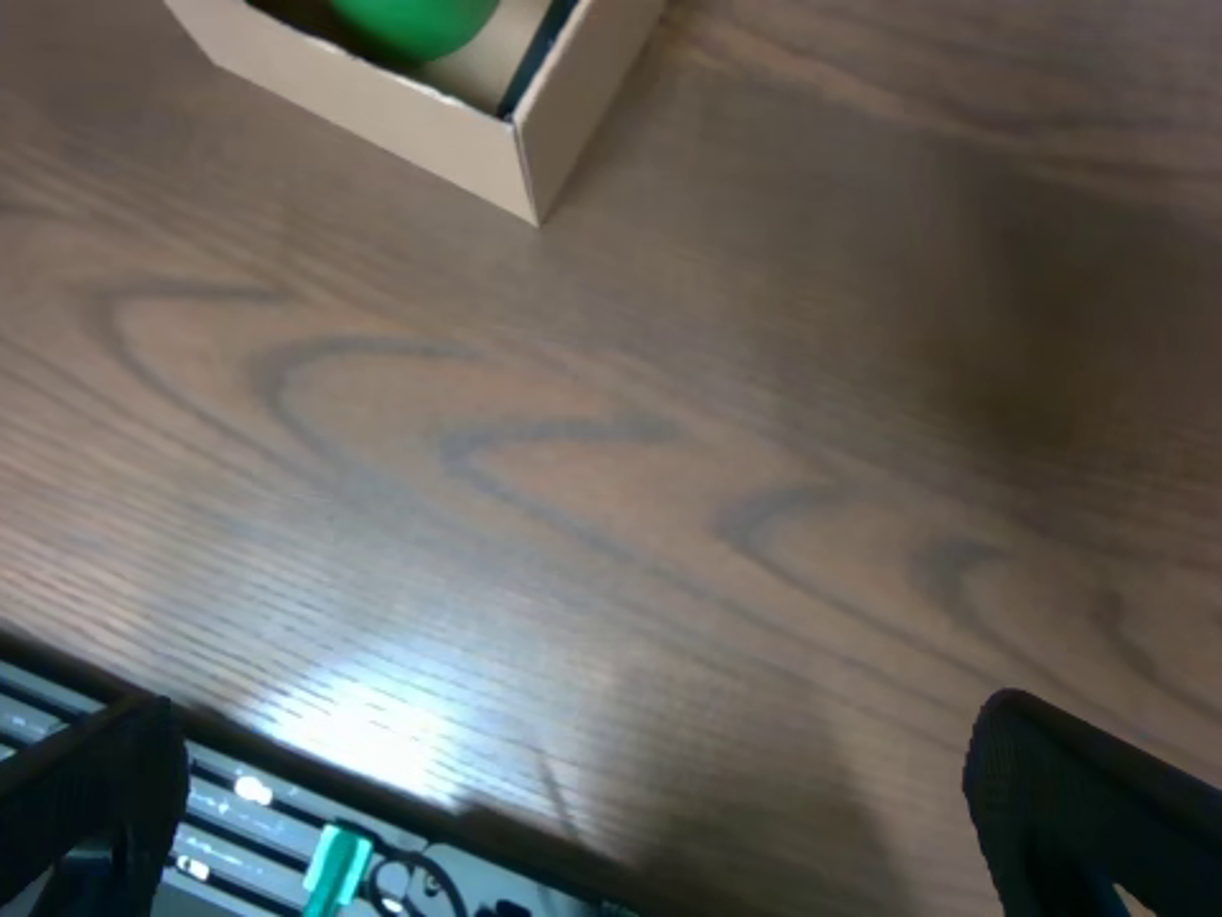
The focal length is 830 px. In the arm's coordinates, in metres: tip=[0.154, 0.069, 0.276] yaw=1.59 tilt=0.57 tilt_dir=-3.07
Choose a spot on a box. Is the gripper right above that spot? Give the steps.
Box: at (507, 156)
Going straight down, the gripper lands at: (594, 620)
Error right in the picture ≈ -0.035 m
Error up in the picture ≈ 0.191 m
Picture right, in the arm's axes = (cos(yaw), sin(yaw)) = (cos(1.59), sin(1.59)) = (-0.019, 1.000)
Picture up, in the arm's axes = (-sin(yaw), cos(yaw)) = (-1.000, -0.019)
Move = error right × picture right + error up × picture up = -0.035 × (-0.019, 1.000) + 0.191 × (-1.000, -0.019) = (-0.190, -0.039) m
Goal = tip + move = (0.154, 0.069) + (-0.190, -0.039) = (-0.036, 0.030) m
Length of the move = √((-0.190)² + (-0.039)²) = 0.194 m
Lined up (within 0.02 m)? 0.194 ≥ 0.02, so no
